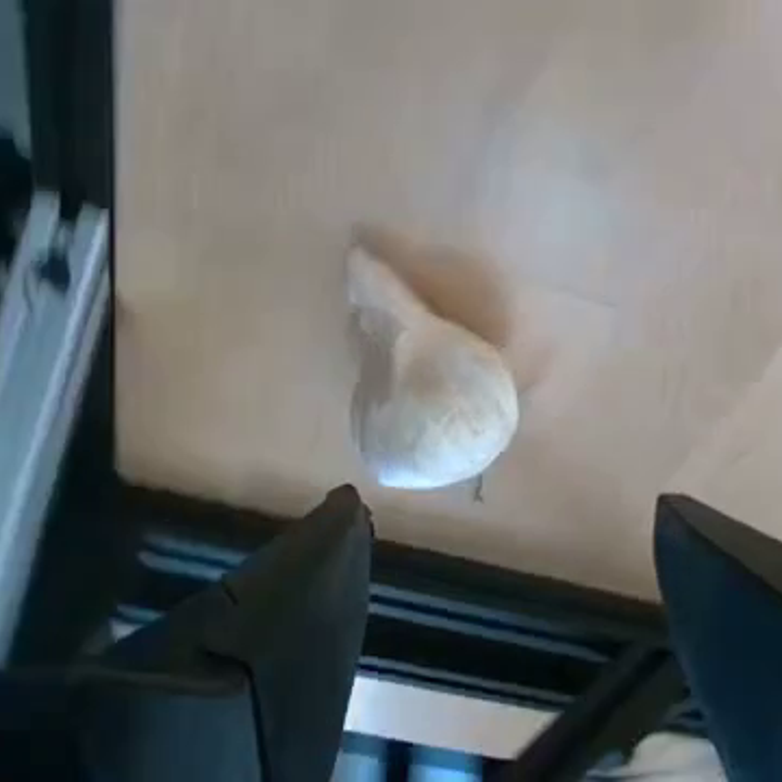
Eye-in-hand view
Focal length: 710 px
Relative to the camera, the lone garlic bulb located at column 431, row 402 sits at a depth of 177 mm.
Taken left-right from the claw, the lone garlic bulb located at column 431, row 402 is located 16 mm left.
